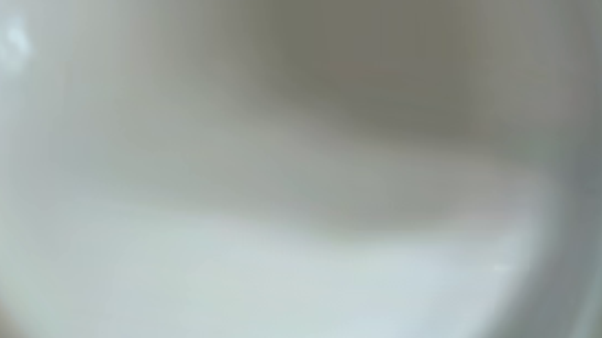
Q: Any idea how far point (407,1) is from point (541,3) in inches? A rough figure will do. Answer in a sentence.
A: A straight line from point (407,1) to point (541,3) would be 1 inch long.
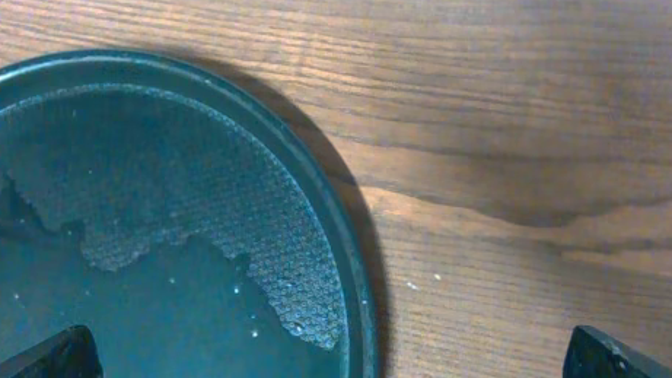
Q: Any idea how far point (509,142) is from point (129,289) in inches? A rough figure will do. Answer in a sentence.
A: A straight line from point (509,142) to point (129,289) would be 9 inches long.
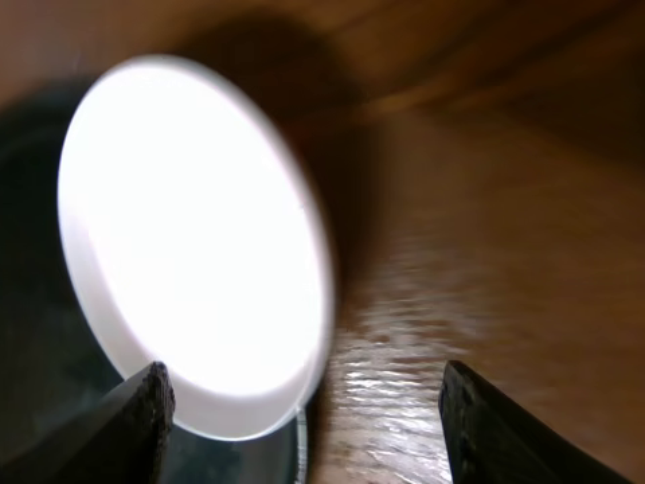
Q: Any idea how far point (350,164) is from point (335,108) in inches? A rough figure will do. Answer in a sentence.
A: A straight line from point (350,164) to point (335,108) would be 1 inch long.
